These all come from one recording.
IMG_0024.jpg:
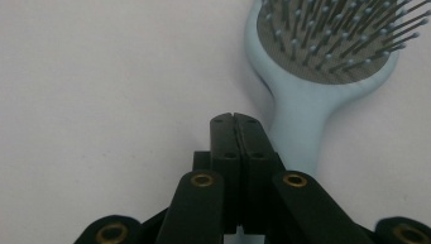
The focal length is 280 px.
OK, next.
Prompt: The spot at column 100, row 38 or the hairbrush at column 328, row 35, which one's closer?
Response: The hairbrush at column 328, row 35.

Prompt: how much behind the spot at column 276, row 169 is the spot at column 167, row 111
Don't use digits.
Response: Five centimetres.

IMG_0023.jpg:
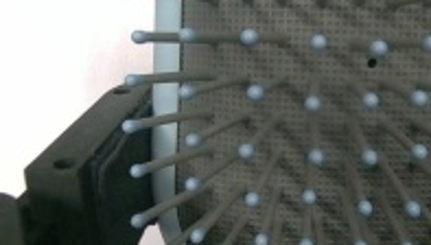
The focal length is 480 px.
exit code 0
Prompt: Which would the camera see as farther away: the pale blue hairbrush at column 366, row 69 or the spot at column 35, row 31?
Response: The spot at column 35, row 31.

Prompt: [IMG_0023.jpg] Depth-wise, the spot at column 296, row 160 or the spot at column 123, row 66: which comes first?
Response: The spot at column 296, row 160.

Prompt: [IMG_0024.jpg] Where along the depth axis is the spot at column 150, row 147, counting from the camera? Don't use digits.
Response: Thirteen centimetres.

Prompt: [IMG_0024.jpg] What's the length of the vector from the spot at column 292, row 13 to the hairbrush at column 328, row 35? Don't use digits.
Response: Two centimetres.

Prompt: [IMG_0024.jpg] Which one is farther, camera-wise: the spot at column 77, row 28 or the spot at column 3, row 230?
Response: The spot at column 77, row 28.

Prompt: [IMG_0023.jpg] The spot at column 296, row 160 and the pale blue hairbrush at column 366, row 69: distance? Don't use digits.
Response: Two centimetres.

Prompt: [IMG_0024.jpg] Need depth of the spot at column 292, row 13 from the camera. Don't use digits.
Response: Eleven centimetres.

